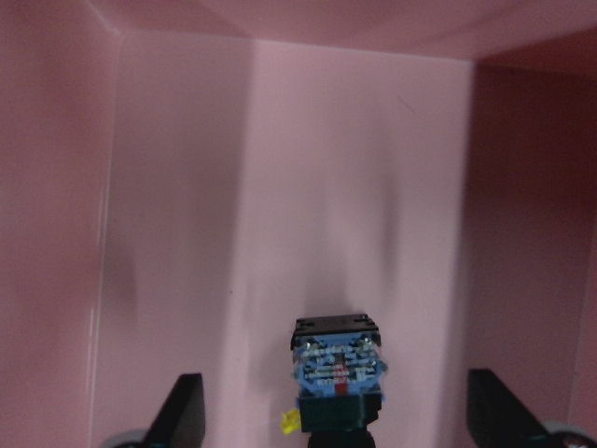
Input: Range to point 159,156?
Output: ~0.188 m
Input: Which of point 476,396 and point 115,280 is the camera farther from?
Output: point 115,280
Input: Does point 225,343 sit beyond the 0.08 m mark from the camera? (yes/no)
Output: yes
